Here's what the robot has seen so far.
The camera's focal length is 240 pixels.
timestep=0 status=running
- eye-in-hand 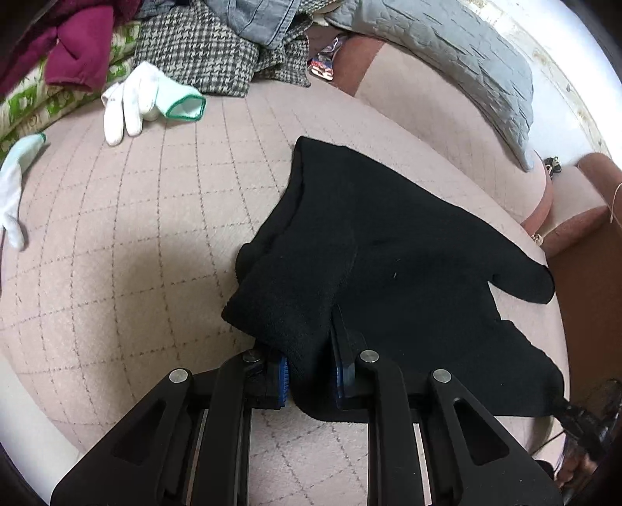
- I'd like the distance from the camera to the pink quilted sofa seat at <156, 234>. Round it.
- 13 cm
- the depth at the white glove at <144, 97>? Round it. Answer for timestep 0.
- 15 cm
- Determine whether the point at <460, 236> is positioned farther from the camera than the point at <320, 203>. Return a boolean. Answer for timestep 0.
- True
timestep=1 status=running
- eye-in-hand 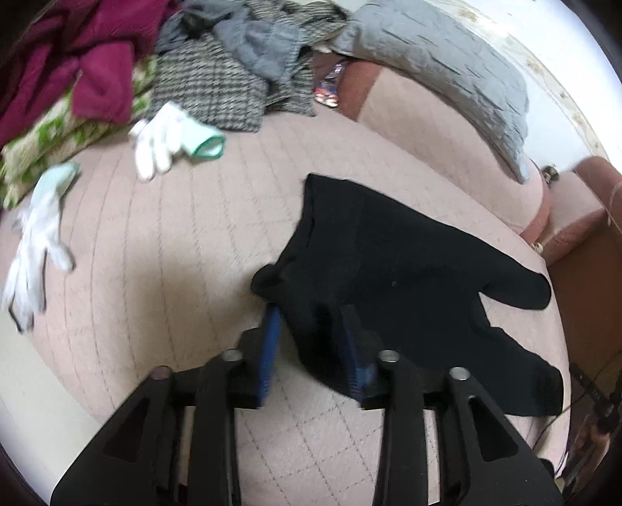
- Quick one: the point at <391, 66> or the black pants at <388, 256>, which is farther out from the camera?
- The point at <391, 66>
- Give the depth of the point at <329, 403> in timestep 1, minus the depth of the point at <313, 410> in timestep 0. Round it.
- 6 cm
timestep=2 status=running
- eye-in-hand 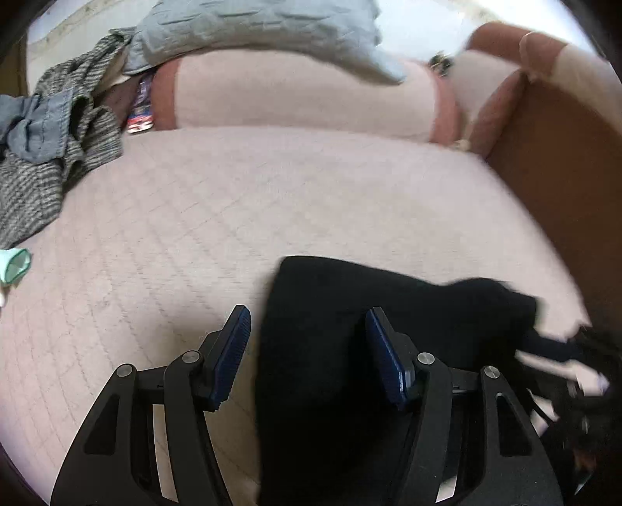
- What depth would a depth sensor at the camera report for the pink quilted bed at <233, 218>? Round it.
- 24 cm
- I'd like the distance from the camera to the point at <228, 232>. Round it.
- 23 cm
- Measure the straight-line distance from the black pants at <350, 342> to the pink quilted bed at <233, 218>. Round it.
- 18 cm
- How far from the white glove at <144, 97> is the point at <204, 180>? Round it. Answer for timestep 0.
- 12 cm
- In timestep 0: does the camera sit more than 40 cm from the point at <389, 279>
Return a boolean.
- False
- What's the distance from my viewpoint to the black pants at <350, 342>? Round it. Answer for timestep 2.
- 12 cm
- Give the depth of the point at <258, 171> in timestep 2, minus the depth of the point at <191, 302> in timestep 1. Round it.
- 15 cm
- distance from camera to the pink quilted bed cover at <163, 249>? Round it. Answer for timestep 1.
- 18 cm
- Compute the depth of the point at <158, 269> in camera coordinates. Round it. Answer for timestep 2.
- 19 cm
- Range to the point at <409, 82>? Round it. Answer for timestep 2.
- 42 cm
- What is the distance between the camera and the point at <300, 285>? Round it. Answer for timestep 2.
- 15 cm
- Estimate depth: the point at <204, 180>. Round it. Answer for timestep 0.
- 18 cm
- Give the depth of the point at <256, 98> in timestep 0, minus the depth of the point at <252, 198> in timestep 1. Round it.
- 4 cm
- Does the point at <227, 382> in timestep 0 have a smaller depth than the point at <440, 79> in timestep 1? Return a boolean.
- True
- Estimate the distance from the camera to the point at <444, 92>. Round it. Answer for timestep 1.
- 44 cm
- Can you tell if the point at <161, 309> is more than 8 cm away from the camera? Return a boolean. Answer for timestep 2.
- True
